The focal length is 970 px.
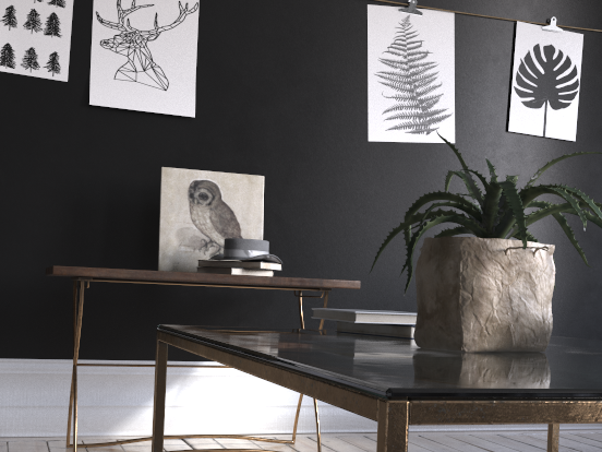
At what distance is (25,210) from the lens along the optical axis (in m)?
4.23

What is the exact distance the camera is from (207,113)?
4.48 meters

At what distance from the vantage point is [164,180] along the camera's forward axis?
412cm

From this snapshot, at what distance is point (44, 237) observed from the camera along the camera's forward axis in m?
4.25

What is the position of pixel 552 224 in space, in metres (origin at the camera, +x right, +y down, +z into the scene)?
(1.31, -0.01, 4.98)

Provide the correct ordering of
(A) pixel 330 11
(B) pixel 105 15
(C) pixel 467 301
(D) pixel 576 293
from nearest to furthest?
(C) pixel 467 301
(B) pixel 105 15
(A) pixel 330 11
(D) pixel 576 293

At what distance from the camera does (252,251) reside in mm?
3838

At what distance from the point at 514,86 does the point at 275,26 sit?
1268mm

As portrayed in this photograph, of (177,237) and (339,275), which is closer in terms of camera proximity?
(177,237)

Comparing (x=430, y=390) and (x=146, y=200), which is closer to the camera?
(x=430, y=390)

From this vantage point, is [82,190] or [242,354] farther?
[82,190]

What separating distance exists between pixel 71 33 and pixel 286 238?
129cm

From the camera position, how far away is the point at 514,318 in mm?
1610

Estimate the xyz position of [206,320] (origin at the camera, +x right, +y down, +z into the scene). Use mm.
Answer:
(-426, 430, 4432)

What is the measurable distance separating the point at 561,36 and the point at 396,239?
4.65 feet

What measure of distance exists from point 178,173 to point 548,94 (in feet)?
6.69

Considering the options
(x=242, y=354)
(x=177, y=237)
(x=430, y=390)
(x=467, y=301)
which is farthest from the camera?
(x=177, y=237)

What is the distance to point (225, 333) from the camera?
195 cm

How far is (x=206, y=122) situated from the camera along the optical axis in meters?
4.48

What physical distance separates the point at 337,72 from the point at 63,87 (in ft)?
4.11

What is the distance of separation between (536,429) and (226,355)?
3628 millimetres

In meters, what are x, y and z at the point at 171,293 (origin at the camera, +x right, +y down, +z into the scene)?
(-0.58, 0.30, 4.39)

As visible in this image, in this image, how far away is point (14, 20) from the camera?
427 cm
